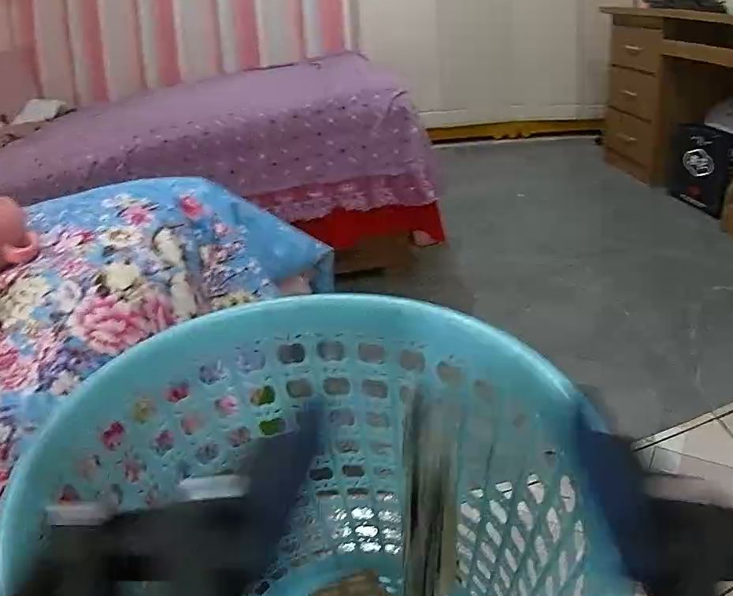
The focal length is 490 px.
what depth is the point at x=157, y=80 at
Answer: The point at x=157, y=80 sits about 104.0 in away.
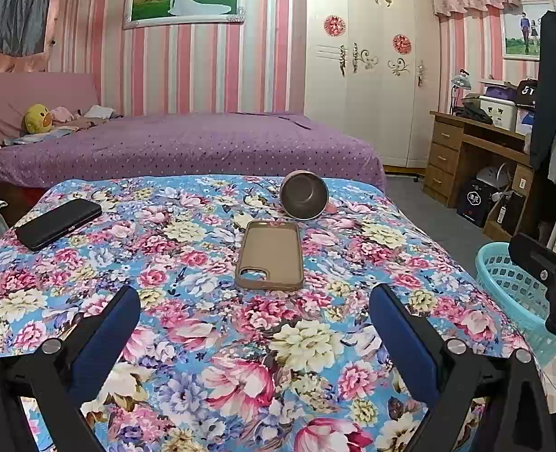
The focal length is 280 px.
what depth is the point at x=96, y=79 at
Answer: The point at x=96, y=79 sits about 91.4 in away.
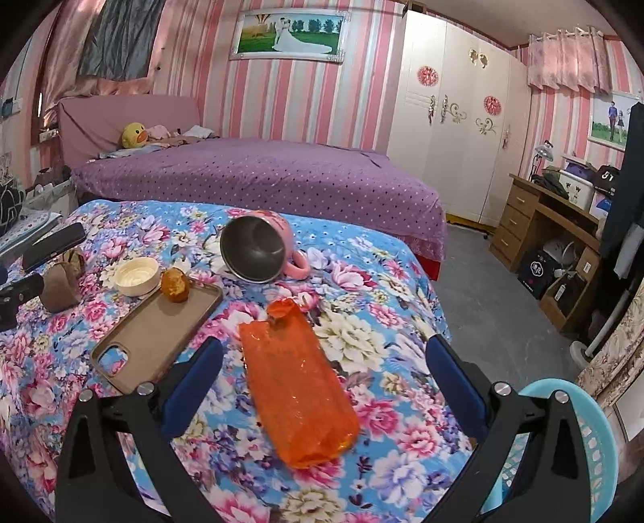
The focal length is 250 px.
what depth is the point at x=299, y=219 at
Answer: The point at x=299, y=219 sits about 16.1 in away.
